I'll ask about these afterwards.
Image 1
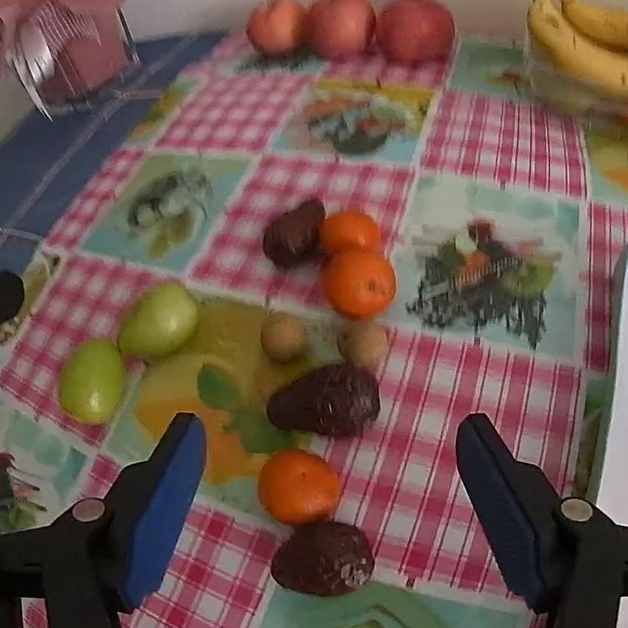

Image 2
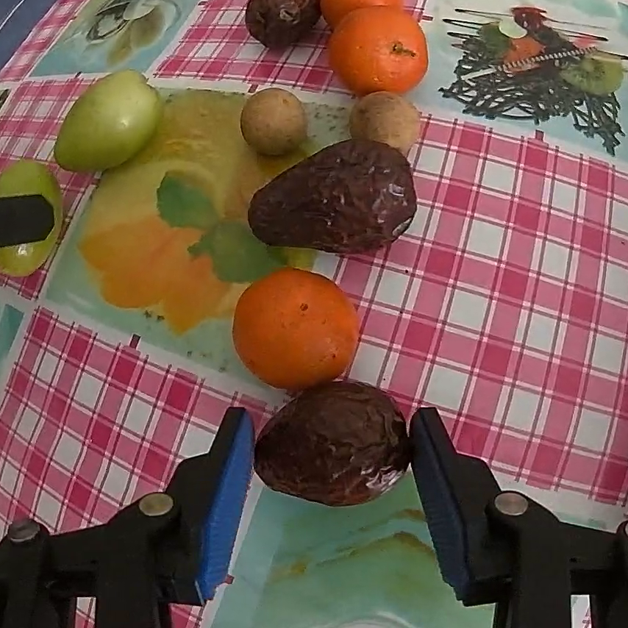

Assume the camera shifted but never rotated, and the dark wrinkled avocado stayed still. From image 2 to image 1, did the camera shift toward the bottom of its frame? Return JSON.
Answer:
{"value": "no"}
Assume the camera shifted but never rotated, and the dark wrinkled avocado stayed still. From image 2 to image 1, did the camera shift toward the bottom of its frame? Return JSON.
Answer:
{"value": "no"}
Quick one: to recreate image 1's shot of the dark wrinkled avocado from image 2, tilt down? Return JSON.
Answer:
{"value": "no"}
